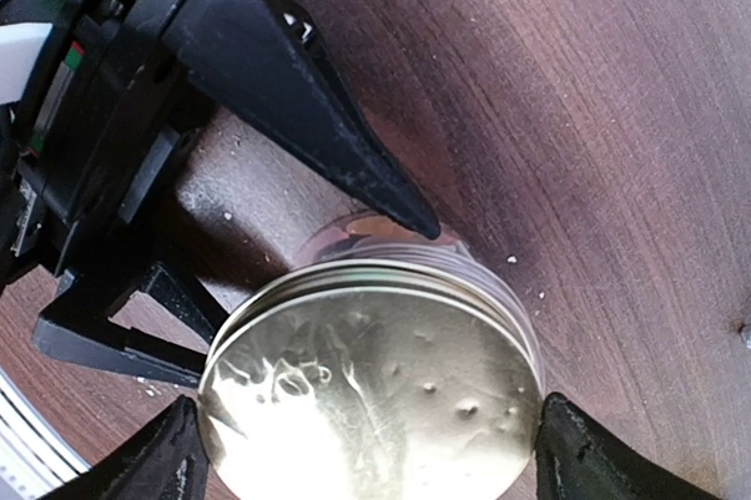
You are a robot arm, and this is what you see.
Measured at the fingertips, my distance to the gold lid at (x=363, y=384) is 2 centimeters.
